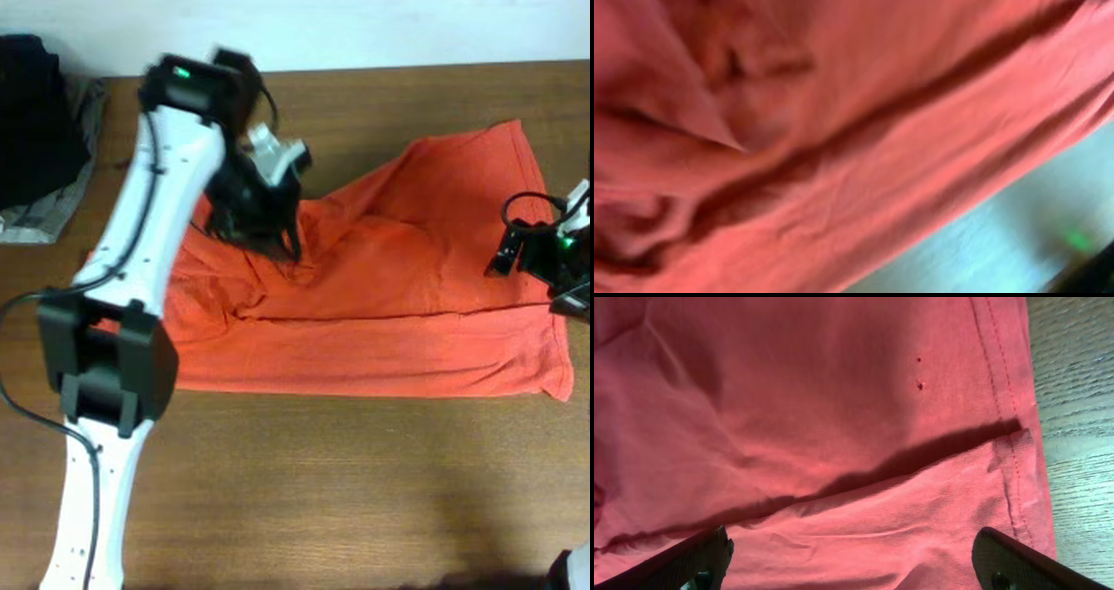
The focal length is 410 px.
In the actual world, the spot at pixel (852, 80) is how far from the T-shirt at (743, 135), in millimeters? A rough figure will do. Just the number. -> 58
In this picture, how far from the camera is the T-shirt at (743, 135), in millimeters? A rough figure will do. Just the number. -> 192
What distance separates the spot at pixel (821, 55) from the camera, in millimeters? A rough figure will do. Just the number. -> 193
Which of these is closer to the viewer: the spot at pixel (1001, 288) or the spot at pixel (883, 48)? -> spot at pixel (883, 48)
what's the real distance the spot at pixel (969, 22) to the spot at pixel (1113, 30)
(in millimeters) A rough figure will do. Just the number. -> 128
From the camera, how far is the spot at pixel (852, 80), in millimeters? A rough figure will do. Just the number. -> 205
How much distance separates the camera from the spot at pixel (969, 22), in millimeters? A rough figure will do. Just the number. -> 220
